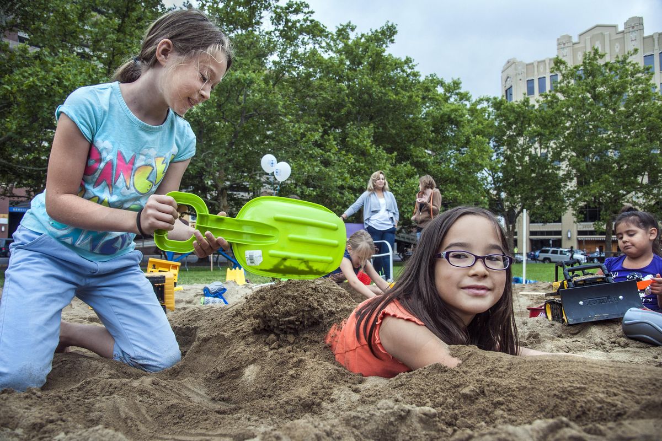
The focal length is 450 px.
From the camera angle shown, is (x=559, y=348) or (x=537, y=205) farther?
(x=537, y=205)

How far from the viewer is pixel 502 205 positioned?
25.7 m

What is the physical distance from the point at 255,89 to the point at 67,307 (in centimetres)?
1054

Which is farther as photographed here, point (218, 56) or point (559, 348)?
point (559, 348)

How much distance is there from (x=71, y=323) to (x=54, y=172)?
0.88m

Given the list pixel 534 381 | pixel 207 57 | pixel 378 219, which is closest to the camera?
pixel 534 381

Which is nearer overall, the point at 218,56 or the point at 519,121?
the point at 218,56

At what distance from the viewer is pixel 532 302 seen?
481 centimetres

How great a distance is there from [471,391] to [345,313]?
108cm

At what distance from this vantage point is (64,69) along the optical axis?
28.5ft

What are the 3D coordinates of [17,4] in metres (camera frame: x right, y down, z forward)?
(-7.46, -5.15, 10.70)

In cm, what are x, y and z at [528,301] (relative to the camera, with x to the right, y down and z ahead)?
(222, 91, 507)

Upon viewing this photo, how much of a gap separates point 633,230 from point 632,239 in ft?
0.24

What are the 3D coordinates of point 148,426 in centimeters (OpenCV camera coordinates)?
(-53, 60, 130)

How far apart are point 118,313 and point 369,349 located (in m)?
1.30

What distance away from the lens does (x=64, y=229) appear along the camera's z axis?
1.95 m

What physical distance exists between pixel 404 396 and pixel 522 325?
2521mm

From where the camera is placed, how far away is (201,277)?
920cm

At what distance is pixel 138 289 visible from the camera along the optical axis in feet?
7.36

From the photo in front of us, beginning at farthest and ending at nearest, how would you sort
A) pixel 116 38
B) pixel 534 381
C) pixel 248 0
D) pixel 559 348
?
pixel 248 0 > pixel 116 38 > pixel 559 348 > pixel 534 381

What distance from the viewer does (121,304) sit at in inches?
85.9

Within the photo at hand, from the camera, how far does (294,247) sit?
204cm

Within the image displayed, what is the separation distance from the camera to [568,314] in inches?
118
